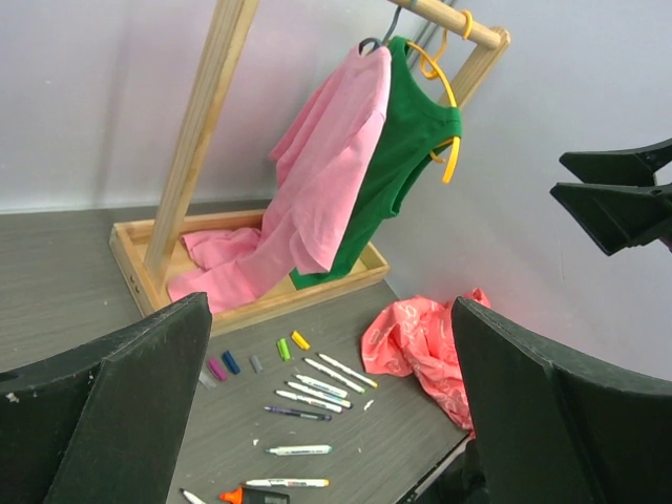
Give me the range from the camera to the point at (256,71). 77.5 cm
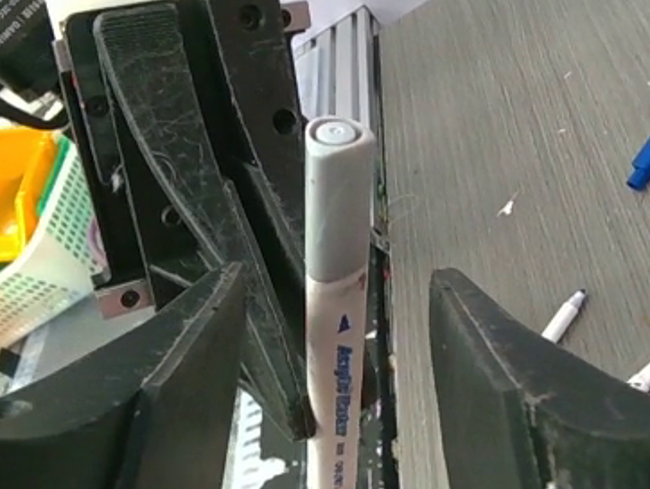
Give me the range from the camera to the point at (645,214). 41.4 cm
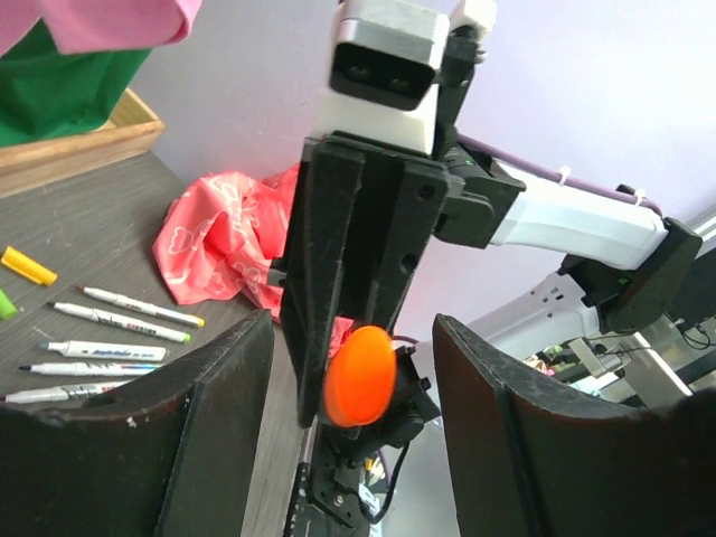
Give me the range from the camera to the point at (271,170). 70.6 cm
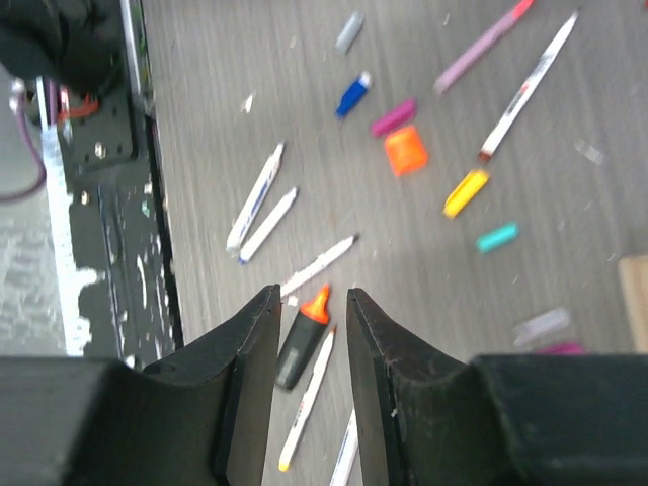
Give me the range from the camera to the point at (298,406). 35.6 cm
